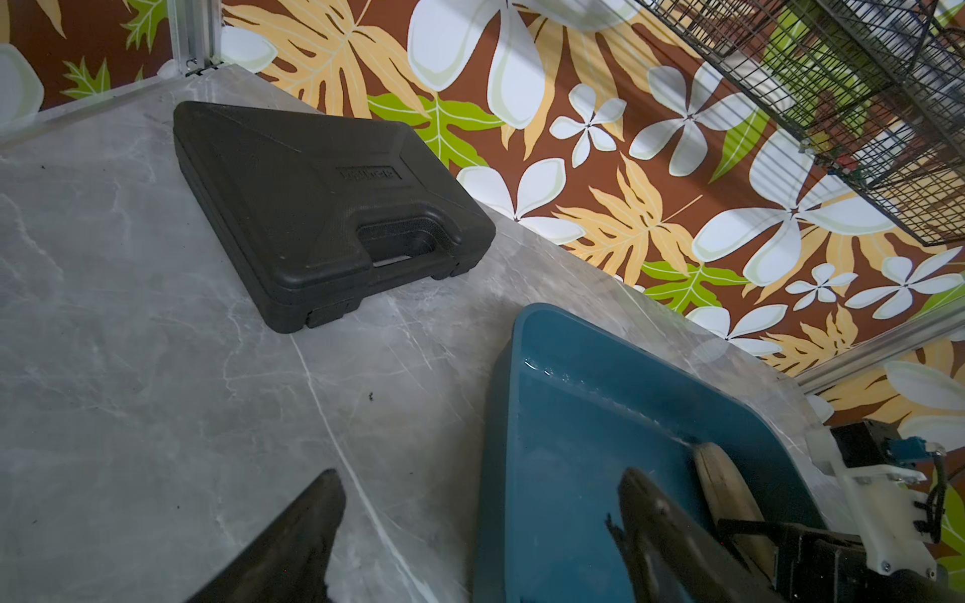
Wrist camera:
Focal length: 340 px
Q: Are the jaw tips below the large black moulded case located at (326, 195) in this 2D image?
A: Yes.
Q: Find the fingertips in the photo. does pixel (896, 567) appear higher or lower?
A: Lower.
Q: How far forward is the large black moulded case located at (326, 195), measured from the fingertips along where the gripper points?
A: 0.21 m.
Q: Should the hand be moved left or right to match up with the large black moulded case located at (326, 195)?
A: Left.
